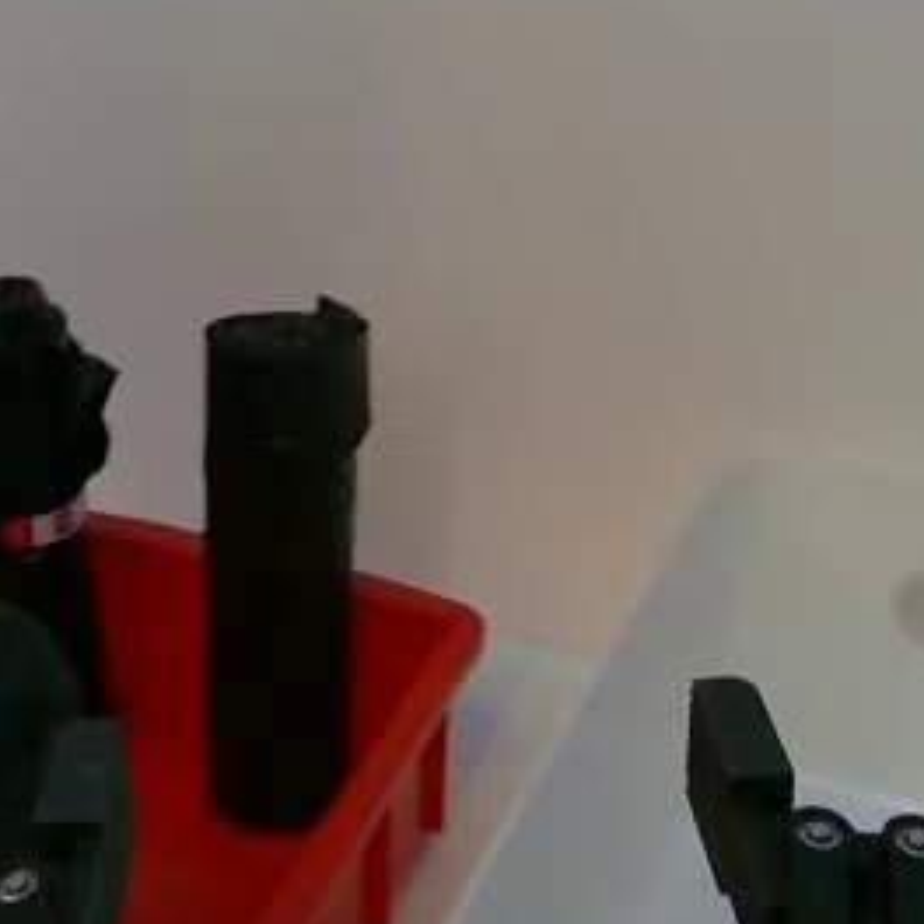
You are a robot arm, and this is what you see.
Determine the physical width of the black cylinder at [288, 376].
1: 8.6 cm
2: 4.2 cm
3: 36.1 cm
4: 17.6 cm
2
